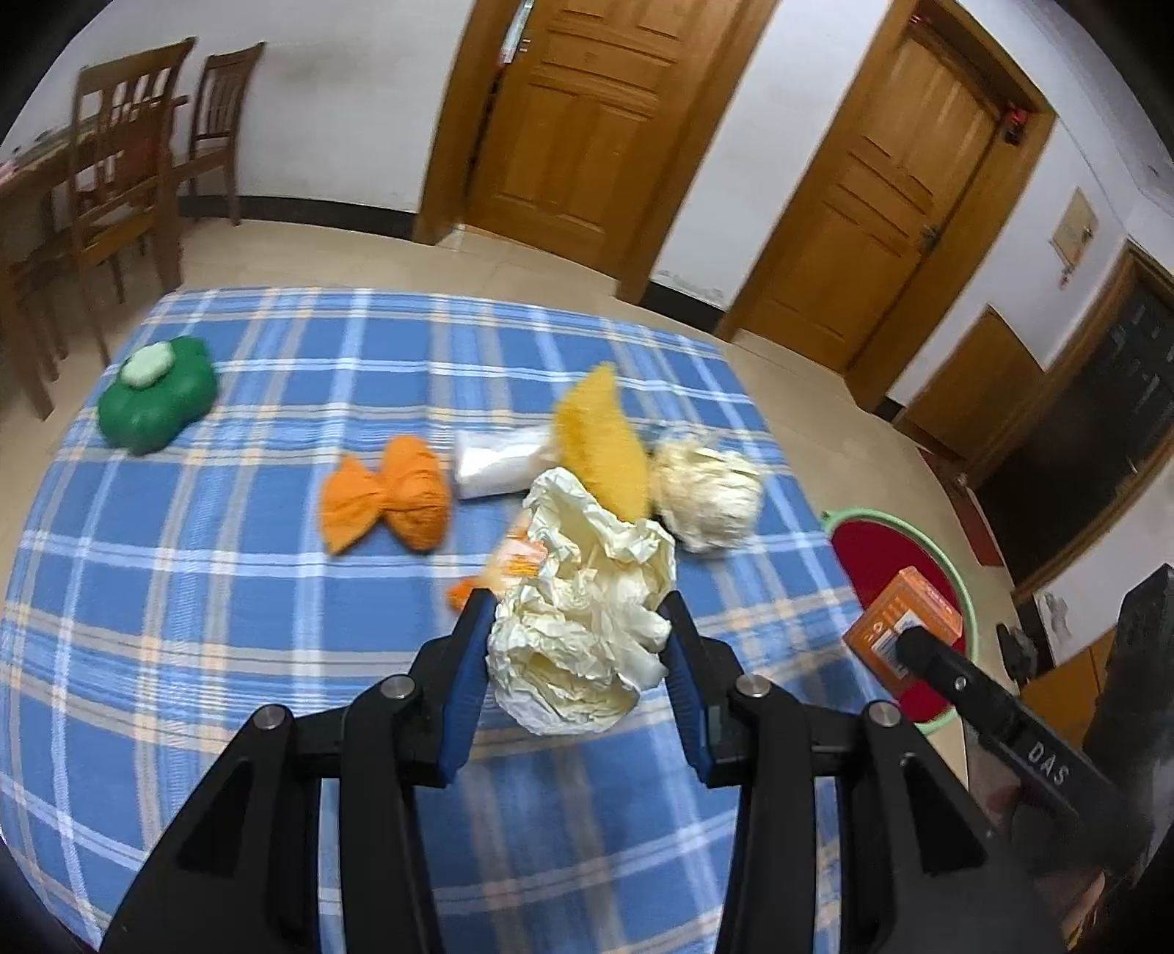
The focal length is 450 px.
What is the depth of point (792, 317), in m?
1.934
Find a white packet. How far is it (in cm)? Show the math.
Pixel: (496, 459)
Opposite edges: (499, 432), (504, 494)
Apparent span = sqrt((504 - 499)^2 + (494 - 432)^2) = 62 px
True span: about 3.3 cm
Depth = focal length * true span / apparent span = 450 * 3.3 / 62 = 24.0 cm
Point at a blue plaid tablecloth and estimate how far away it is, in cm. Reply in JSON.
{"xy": [221, 588], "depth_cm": 15.8}
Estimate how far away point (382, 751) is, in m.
0.057
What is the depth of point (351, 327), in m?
0.298
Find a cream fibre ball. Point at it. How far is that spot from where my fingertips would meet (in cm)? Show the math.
Where the fingertips would meet: pixel (580, 602), depth: about 13.1 cm
Cream fibre ball: pixel (709, 489), depth: about 23.0 cm
Ahead = object depth - fingertip depth = 23.0 - 13.1 = 9.9 cm
Right of the fingertips: about 6.7 cm
Down from the fingertips: about -3.3 cm
Total distance = sqrt(ahead^2 + right^2 + down^2) = sqrt(9.9^2 + 6.7^2 + (-3.3)^2) = 12.4 cm
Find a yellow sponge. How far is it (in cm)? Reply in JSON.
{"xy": [599, 434], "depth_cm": 22.1}
